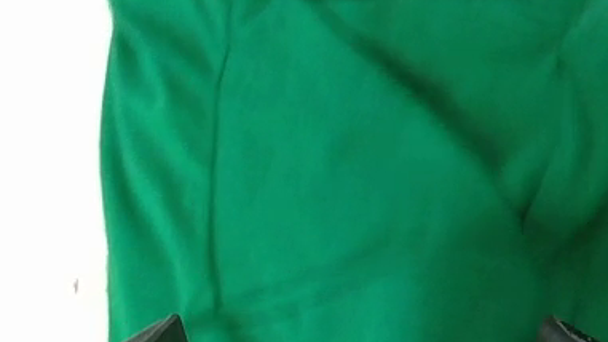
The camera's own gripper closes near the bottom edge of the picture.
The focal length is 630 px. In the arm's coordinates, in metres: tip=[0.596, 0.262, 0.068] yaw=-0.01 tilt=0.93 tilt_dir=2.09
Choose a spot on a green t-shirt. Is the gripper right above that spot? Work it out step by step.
Green t-shirt: pixel (414, 127)
Spot straight below the gripper: (434, 309)
Error right in the picture ≈ -0.008 m
Error up in the picture ≈ 0.052 m
Picture right, in the arm's axes = (cos(yaw), sin(yaw)) = (cos(-0.01), sin(-0.01)) = (1.000, -0.010)
Picture up, in the arm's axes = (-sin(yaw), cos(yaw)) = (0.010, 1.000)
Move = error right * picture right + error up * picture up = -0.008 * (1.000, -0.010) + 0.052 * (0.010, 1.000) = (-0.007, 0.052) m
Goal = tip + move = (0.596, 0.262) + (-0.007, 0.052) = (0.589, 0.314) m
Length of the move = sqrt((-0.007)^2 + 0.052^2) = 0.052 m
Lined up (within 0.02 m)? 0.052 >= 0.02, so no
